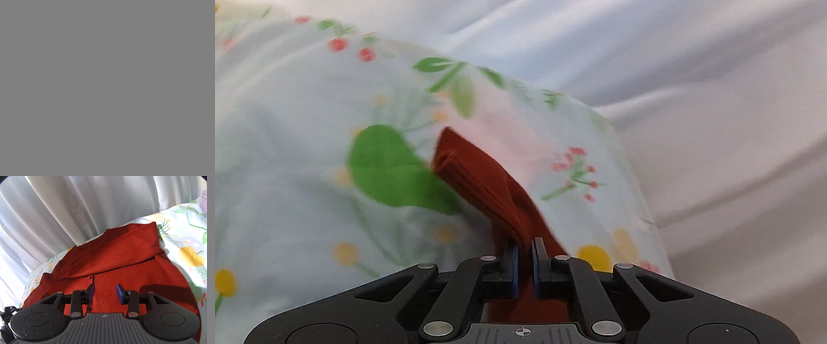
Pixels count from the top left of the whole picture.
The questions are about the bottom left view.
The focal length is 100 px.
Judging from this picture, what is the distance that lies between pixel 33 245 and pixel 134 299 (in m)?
0.594

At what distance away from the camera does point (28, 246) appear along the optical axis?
0.435 metres

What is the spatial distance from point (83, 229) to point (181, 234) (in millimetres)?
406

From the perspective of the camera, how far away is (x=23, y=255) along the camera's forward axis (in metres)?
0.463

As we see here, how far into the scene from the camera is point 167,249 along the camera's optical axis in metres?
0.219

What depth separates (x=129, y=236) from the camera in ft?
0.930

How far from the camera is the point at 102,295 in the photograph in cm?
19.4

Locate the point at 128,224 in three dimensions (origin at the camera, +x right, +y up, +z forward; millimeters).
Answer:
(87, 145, 345)

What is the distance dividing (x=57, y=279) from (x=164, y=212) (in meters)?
0.493

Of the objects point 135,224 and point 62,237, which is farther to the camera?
point 62,237

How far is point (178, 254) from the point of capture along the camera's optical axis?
7.34 inches

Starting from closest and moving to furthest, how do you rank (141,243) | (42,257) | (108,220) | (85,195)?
(141,243), (85,195), (108,220), (42,257)

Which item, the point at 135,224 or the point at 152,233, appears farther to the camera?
the point at 135,224

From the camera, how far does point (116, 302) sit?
0.173 metres

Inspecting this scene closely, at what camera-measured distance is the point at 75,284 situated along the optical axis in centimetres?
25.4

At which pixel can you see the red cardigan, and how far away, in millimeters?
(116, 256), 255 millimeters

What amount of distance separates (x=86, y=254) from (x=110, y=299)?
193 millimetres

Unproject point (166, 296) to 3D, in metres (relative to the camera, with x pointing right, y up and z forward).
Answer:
(0.113, -0.064, 0.147)
